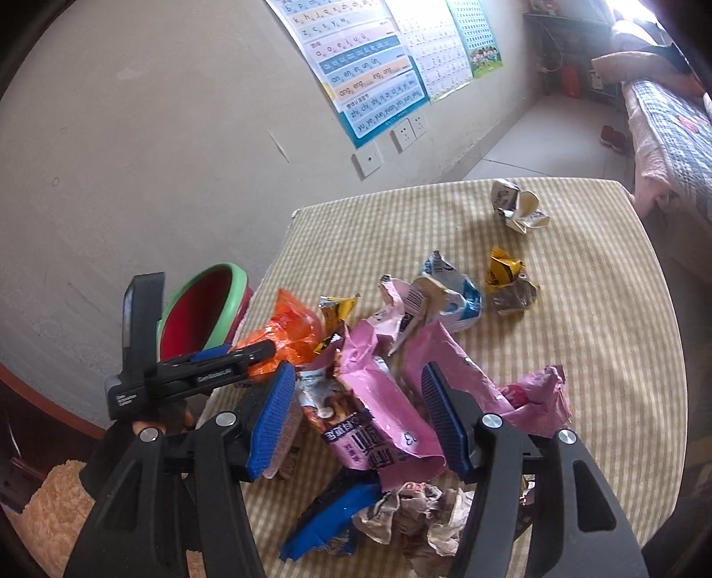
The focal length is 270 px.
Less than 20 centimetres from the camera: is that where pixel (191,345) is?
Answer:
no
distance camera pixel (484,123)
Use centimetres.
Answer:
101.3 centimetres
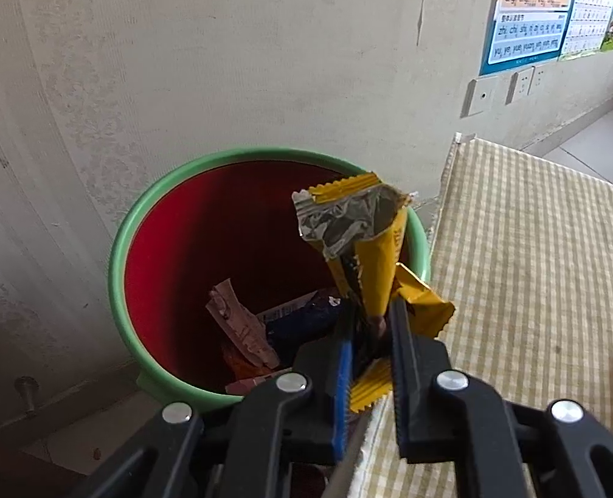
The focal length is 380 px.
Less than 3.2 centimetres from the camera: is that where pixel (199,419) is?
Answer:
no
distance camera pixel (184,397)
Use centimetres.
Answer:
20.9 centimetres
